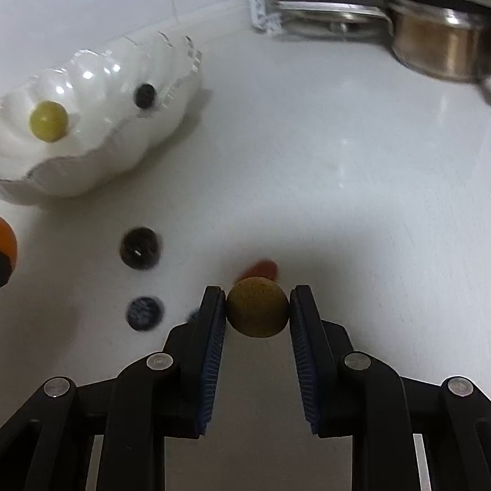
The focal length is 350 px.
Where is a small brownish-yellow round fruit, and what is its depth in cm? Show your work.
Position in the image: (256, 305)
Opposite edges: (257, 276), (257, 338)
Apparent span = 338 - 276 = 62 px
True span ~ 2.2 cm
Depth = focal length * true span / apparent span = 350 * 2.2 / 62 = 12.4 cm
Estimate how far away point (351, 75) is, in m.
0.391
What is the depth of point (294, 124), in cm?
32.6
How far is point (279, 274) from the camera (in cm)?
21.2
